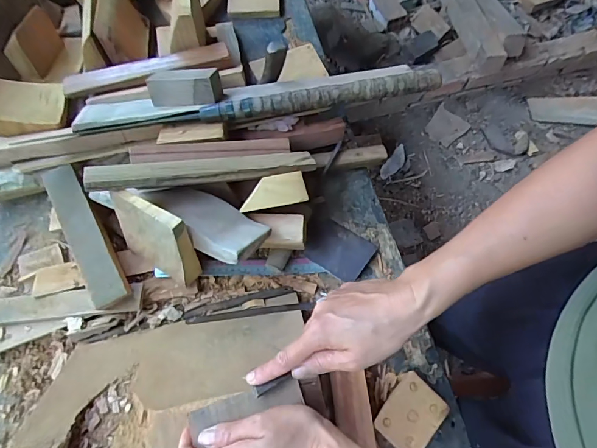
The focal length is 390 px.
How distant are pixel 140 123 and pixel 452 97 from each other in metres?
1.334

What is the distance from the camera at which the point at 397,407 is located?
0.514 metres

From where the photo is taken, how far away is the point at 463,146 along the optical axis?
4.942ft

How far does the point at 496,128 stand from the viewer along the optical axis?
153.2cm

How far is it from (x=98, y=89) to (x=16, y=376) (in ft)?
1.551

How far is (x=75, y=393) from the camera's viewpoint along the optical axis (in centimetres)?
45.0

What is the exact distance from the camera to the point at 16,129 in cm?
65.9

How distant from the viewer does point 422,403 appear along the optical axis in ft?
1.684

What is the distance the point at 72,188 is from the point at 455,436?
0.665 m

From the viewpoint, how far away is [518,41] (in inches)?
56.49

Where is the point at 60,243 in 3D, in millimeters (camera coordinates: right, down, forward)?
(-388, 32, 638)

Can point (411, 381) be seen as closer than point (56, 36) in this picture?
Yes

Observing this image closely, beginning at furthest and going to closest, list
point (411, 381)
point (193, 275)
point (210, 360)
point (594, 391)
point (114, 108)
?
point (114, 108) → point (193, 275) → point (411, 381) → point (210, 360) → point (594, 391)

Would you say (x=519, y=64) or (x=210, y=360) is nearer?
(x=210, y=360)

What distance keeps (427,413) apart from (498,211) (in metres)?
0.313

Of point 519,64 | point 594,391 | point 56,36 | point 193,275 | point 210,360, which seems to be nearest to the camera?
point 594,391

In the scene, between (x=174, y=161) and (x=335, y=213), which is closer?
(x=174, y=161)

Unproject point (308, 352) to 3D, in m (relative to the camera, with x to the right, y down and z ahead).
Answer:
(0.009, 0.116, 0.353)

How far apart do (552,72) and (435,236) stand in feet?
3.117

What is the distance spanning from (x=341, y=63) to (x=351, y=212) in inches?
45.64

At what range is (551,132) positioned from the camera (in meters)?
1.498

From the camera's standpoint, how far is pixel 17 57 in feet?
2.424

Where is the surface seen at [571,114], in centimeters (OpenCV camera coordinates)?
(107.1, -43.0, 153.4)
